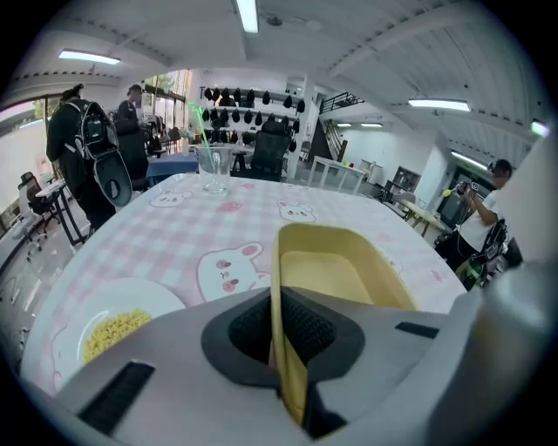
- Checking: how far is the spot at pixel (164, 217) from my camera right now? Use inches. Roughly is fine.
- 8 inches
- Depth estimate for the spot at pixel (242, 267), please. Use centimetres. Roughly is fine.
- 16 centimetres
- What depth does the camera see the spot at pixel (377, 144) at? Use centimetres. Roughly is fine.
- 398 centimetres
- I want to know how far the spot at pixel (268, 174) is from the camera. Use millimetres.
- 1762 millimetres
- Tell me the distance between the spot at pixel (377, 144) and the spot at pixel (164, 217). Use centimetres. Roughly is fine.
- 638 centimetres
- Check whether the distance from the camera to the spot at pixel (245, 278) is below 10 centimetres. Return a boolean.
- False
